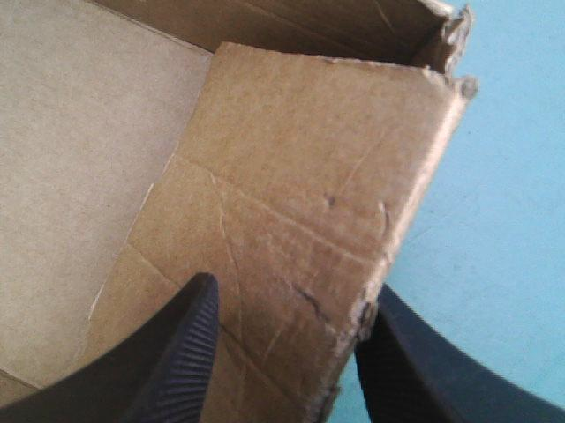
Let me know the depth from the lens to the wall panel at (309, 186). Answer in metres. around 0.117m
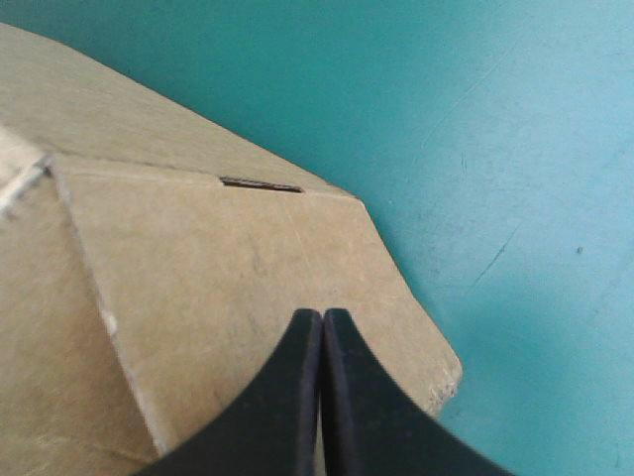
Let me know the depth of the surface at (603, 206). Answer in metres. around 0.257m
